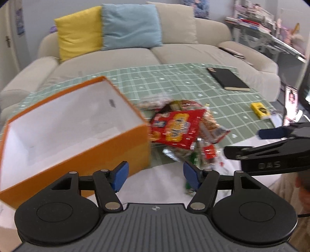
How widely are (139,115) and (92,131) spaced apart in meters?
0.19

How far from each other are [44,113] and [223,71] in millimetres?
749

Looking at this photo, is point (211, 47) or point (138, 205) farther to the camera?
point (211, 47)

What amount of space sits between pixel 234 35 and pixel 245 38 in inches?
5.06

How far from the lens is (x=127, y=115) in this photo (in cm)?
27.3

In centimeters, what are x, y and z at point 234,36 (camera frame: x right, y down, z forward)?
(91.4, -106.9, 123.3)

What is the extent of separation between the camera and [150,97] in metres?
0.41

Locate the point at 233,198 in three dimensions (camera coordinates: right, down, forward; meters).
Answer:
(0.040, 0.035, 0.060)

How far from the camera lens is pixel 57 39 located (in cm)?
83.2

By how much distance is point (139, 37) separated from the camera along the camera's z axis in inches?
34.04

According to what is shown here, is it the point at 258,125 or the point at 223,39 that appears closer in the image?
the point at 258,125

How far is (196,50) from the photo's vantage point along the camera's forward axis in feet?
2.83

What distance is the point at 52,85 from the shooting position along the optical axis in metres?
0.57

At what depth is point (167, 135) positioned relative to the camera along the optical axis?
0.27 metres

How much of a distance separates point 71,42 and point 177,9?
89.5cm

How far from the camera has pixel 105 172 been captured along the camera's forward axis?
0.315 feet

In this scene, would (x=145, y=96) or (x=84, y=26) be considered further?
(x=84, y=26)
